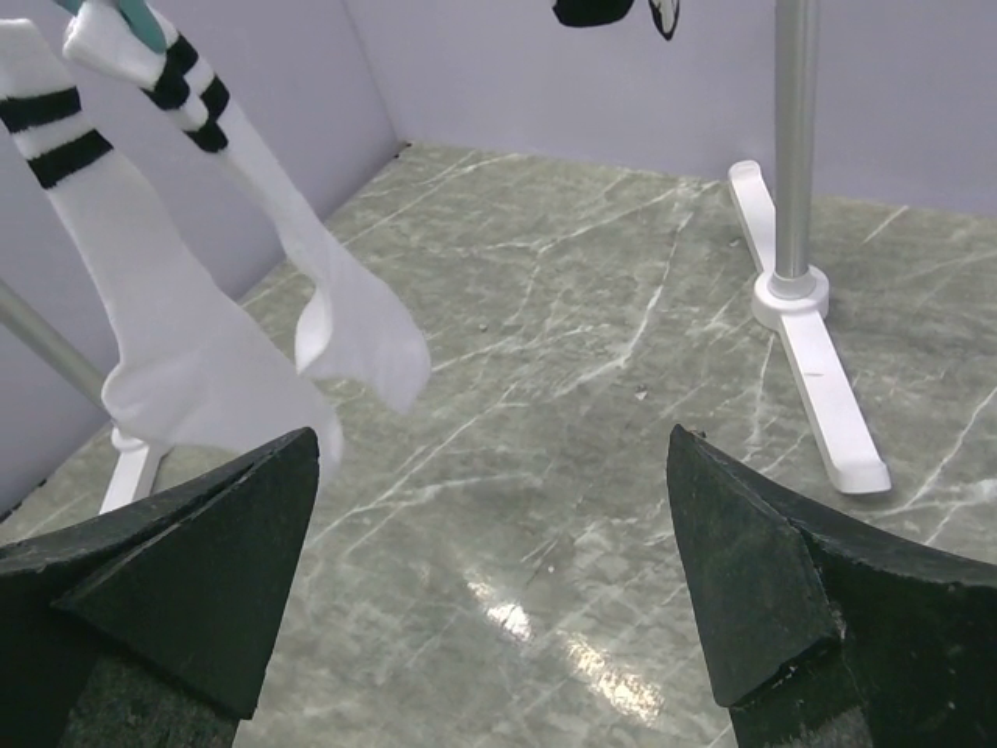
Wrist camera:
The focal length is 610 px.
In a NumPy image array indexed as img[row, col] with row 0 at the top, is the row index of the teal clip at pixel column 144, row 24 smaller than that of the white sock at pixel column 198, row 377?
Yes
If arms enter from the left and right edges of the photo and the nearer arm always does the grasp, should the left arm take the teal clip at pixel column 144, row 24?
Yes
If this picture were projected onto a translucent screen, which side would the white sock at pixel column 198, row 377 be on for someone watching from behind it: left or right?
Right
